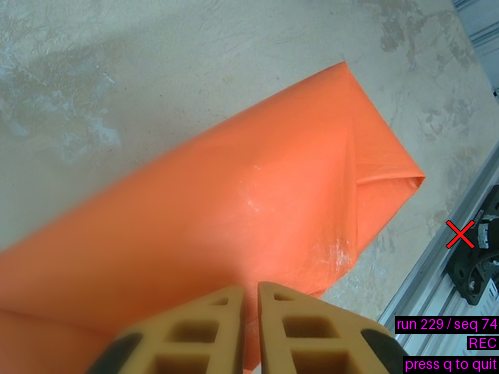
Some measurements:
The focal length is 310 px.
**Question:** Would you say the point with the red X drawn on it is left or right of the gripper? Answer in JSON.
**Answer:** {"estimate": "right"}

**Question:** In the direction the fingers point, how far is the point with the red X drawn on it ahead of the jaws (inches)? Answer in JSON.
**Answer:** {"estimate_in": 11.0}

